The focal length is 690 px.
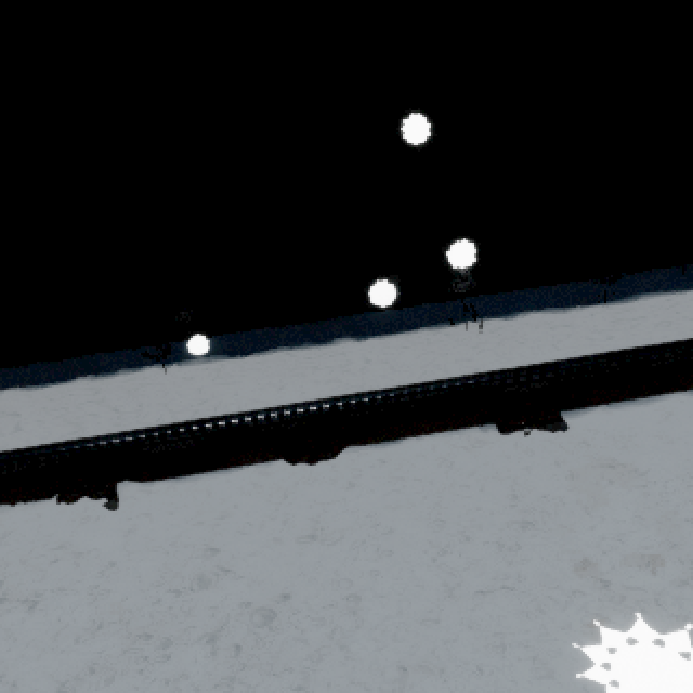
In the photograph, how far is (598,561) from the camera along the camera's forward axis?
6.71 feet

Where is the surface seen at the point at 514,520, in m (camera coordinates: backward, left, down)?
(-2.28, -0.57, 0.60)

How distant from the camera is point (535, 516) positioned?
230 centimetres

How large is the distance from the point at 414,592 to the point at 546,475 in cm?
78

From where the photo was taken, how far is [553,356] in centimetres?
336

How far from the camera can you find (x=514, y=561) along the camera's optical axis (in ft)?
6.85

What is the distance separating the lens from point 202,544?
2.30 metres

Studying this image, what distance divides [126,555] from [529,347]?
85.4 inches

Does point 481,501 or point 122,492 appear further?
point 122,492

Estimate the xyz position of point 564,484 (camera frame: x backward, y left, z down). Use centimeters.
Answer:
(-242, -78, 50)

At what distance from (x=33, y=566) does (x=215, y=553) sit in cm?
65

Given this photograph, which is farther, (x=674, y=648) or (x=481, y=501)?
(x=481, y=501)

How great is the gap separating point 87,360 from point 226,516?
2.40 m

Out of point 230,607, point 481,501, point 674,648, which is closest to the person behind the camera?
point 674,648

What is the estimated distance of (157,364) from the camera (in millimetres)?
4084

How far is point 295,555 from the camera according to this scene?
2.20 metres

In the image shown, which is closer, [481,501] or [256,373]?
[481,501]

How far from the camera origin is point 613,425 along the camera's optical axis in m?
2.76

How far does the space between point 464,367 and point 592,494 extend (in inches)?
43.9

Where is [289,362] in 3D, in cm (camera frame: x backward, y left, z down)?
(-383, 31, 12)

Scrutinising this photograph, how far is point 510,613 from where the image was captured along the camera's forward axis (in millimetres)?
1866

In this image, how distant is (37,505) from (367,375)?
1.58m

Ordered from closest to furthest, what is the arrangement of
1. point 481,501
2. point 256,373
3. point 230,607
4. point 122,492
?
point 230,607 < point 481,501 < point 122,492 < point 256,373
